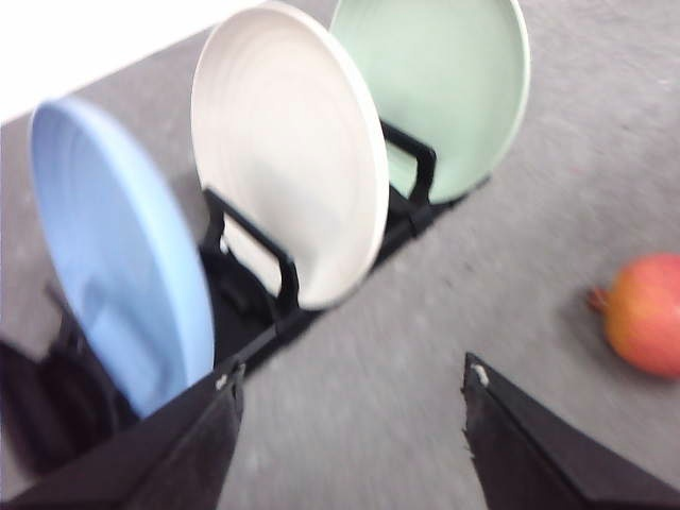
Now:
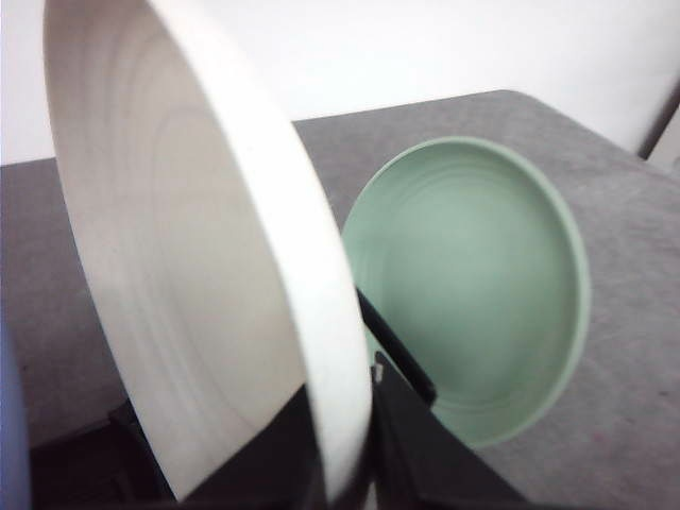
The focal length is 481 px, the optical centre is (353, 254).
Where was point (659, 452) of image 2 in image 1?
[627, 167]
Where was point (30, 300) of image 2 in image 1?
hidden
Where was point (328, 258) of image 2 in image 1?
moved
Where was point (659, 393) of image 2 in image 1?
[621, 128]
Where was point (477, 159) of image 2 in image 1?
out of view
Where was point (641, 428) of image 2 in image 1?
[610, 155]
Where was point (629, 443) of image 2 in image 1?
[602, 168]
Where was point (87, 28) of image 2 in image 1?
out of view
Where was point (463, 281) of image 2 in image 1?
[436, 66]
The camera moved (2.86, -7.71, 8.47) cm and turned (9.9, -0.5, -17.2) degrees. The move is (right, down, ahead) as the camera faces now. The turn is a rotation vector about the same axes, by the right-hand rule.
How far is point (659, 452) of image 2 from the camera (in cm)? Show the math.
Same point in image 1: (627, 167)
Lens distortion: small
With the camera's turn undone = (627, 167) rotated by (-9.9, 0.5, 17.2) degrees = (633, 335)
Parallax in y = 335 - 452 = -117 px
Pixels from centre = 335 - 254 = 81 px
Depth = (focal length × move down - pixels from centre × move ahead) / parallax = (481 × (-7.71) - 81 × 8.47) / (-117) = (-3708.51 - 686.07) / (-117) = -4394.58 / (-117) = 37.6 cm
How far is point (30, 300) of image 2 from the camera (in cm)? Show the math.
Same point in image 1: hidden, so can't triangulate
Depth by eye ≈ 40.1 cm
